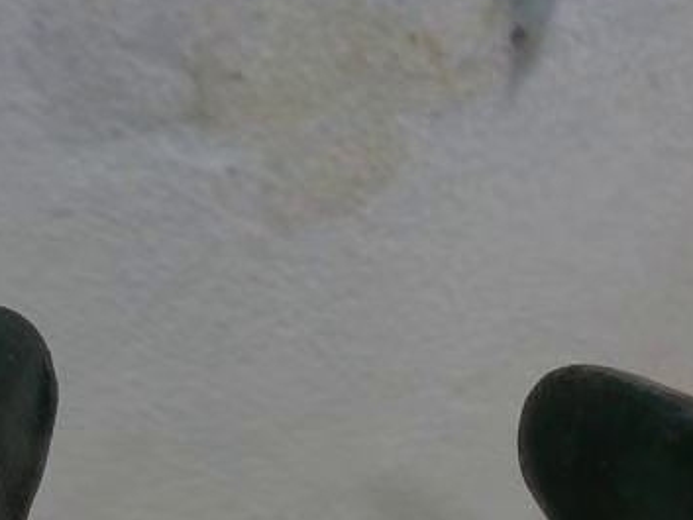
(1) Please compute the straight-line distance between pixel [373, 52] and pixel [16, 483]. Use cm. No need to be exact.
Solution: 12 cm
(2) Where along the depth axis is pixel [16, 483], counting from the camera? Use cm. No need to be exact.
Solution: 8 cm
(3) Let me know the depth of pixel [14, 344]. Use cm. No need to be exact.
Solution: 9 cm
(4) Pixel [479, 424] closer than 20 cm to the lens?
Solution: No
(5) Which of pixel [218, 246] and pixel [650, 50] is at the front, depth-wise?
Solution: Pixel [218, 246]
(6) In this picture, how far from the camera is pixel [373, 52]? Use cm. No need to be exact.
Solution: 17 cm
(7) Estimate the distance that separates pixel [218, 246] and pixel [14, 344]. Use cm. No need to be exact.
Solution: 9 cm
(8) What's the distance to pixel [489, 185] from the camera position? Use cm. No need to be exact.
Solution: 21 cm
